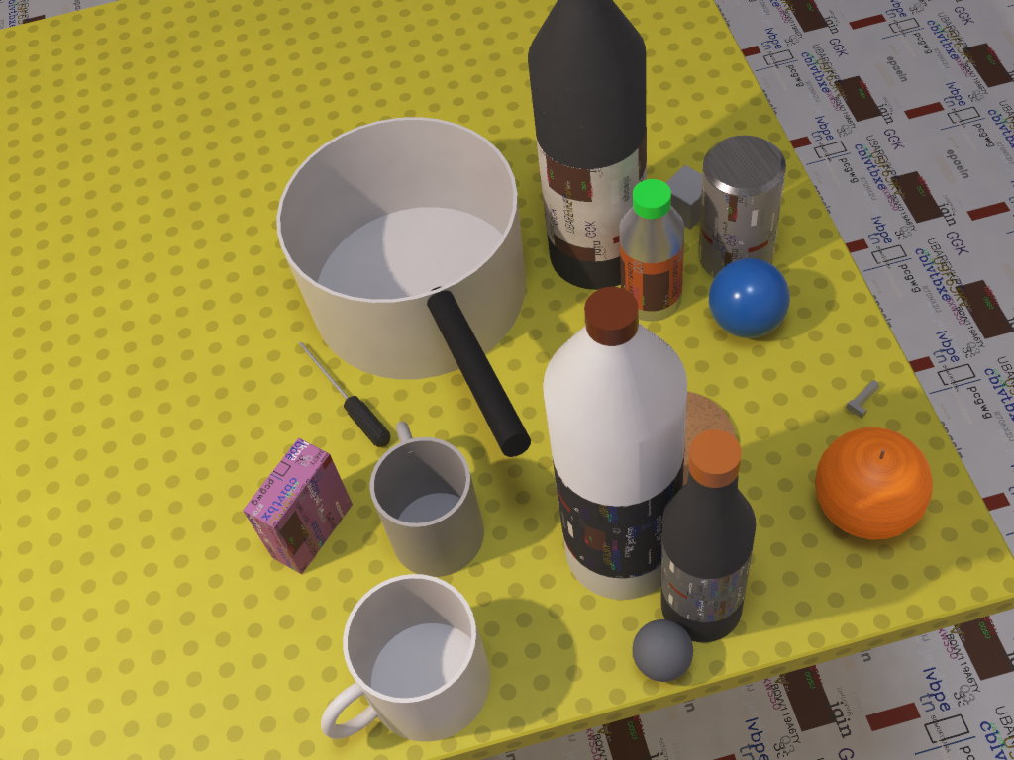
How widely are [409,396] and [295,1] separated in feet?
1.779

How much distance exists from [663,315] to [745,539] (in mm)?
314

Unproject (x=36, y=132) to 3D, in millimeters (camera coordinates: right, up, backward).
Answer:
(-488, 257, -1253)

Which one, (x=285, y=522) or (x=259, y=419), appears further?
(x=259, y=419)

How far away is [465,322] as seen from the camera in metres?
0.919

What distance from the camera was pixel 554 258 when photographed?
1.071 m

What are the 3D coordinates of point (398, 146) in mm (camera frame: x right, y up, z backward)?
(-96, 207, -1073)

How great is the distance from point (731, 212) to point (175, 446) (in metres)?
0.503

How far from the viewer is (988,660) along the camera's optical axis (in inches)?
63.69

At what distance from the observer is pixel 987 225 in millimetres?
2011

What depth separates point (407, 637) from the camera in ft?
2.972

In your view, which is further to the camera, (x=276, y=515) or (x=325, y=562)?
(x=325, y=562)

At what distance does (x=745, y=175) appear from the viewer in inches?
37.98

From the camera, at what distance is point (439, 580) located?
2.748 feet

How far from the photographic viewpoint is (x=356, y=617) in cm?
83.5

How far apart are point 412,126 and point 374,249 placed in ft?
0.412

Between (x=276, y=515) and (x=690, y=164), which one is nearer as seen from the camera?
(x=276, y=515)
